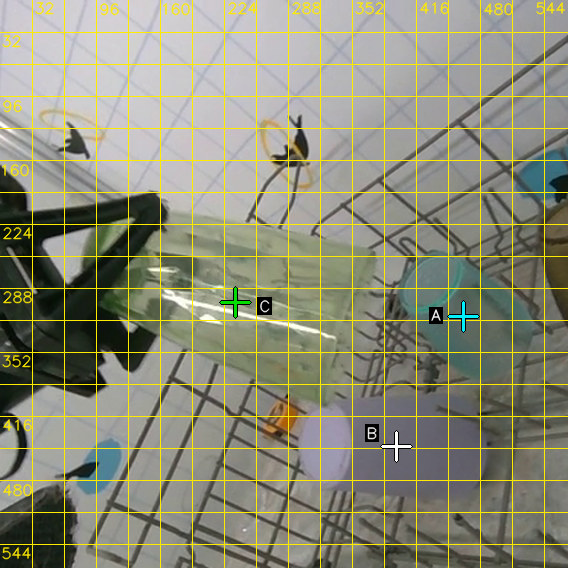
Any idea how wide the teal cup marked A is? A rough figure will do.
70 mm
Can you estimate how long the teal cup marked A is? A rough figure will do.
117 mm
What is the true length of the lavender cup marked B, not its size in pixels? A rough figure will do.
150 mm
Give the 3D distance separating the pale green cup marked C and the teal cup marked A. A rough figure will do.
210 mm
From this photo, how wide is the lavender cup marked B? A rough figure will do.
69 mm
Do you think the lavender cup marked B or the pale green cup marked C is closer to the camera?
The pale green cup
